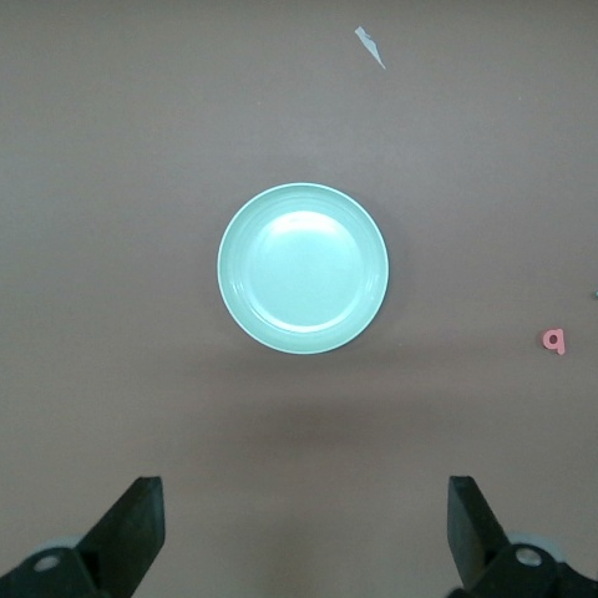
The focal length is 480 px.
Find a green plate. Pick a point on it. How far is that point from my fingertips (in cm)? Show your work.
Where the fingertips would meet: pixel (307, 487), depth ≈ 16.4 cm
Green plate: pixel (302, 258), depth ≈ 57.7 cm
Ahead = object depth − fingertip depth = 57.7 − 16.4 = 41.3 cm
Right of the fingertips ≈ -3.2 cm
Down from the fingertips ≈ -11.7 cm
Straight-line distance = √(ahead² + right² + down²) = √(41.3² + (-3.2)² + (-11.7)²) = 43.0 cm
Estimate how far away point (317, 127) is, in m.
0.561
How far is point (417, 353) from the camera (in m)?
0.597
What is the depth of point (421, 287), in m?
0.587
